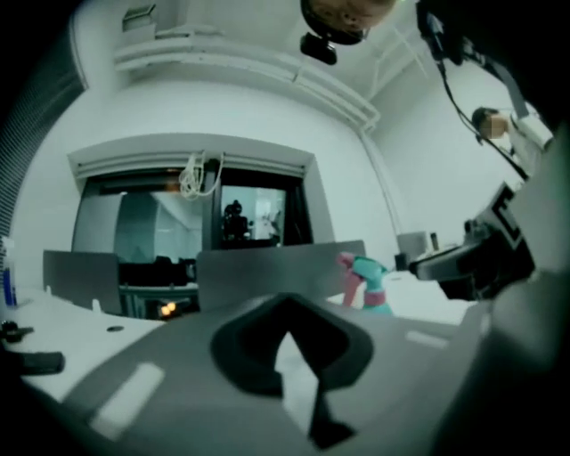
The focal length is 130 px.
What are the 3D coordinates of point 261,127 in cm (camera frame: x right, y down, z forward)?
(-19.1, -77.2, 87.8)

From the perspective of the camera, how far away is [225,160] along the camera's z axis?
87.9cm

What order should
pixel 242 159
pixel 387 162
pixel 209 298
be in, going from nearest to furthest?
pixel 209 298
pixel 242 159
pixel 387 162

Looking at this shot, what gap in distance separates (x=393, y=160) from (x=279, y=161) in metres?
1.675

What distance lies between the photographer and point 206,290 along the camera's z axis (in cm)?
39.0

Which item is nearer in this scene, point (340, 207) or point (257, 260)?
point (257, 260)

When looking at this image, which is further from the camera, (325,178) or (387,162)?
(387,162)

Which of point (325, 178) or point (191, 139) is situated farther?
point (325, 178)

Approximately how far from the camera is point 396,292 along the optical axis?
411mm

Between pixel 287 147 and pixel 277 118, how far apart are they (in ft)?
1.297

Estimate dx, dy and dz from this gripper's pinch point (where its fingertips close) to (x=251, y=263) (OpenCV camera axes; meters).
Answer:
(-0.132, 0.071, 0.352)

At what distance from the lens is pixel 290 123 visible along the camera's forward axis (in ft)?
3.440

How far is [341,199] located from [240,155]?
85.7cm

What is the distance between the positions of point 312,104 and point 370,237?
5.835 feet

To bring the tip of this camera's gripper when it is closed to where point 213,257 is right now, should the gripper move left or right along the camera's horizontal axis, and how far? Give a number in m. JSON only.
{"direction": "left", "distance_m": 0.258}

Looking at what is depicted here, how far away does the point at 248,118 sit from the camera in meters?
0.864

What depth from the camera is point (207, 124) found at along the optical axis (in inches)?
27.55

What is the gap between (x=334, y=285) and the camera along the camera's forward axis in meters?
0.560

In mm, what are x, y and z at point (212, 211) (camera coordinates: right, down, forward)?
(-490, -113, 822)

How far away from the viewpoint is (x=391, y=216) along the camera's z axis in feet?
4.483

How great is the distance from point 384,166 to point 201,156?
84.59 inches

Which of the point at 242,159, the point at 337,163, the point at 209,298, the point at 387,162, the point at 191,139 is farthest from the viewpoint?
the point at 387,162

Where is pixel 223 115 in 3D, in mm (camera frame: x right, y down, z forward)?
(-469, -853, 779)

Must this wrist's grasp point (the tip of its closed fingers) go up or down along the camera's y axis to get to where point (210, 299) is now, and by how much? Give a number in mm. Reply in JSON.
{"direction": "down", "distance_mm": 187}

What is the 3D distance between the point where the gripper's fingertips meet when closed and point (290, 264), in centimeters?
41.0

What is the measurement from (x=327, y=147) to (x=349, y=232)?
0.854 meters

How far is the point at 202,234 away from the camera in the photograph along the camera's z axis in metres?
0.750
